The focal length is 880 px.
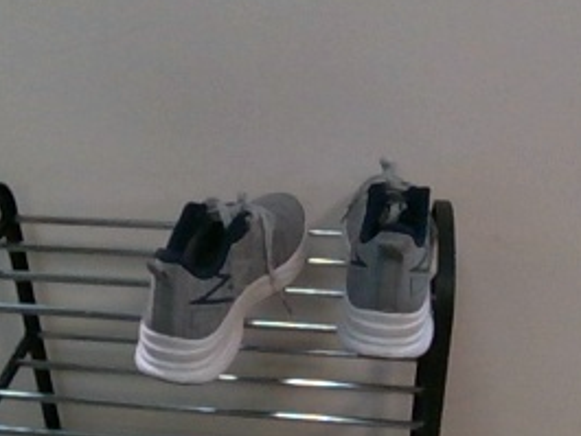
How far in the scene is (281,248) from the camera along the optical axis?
0.73 m

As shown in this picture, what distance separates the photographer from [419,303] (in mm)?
660

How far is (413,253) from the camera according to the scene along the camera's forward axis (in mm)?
635

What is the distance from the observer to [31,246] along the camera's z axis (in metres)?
0.93

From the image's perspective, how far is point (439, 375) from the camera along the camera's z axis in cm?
75.0

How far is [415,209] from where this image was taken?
650mm

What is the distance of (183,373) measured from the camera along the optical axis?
67.9 centimetres

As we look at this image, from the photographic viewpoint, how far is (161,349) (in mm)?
669

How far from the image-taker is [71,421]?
1112 millimetres
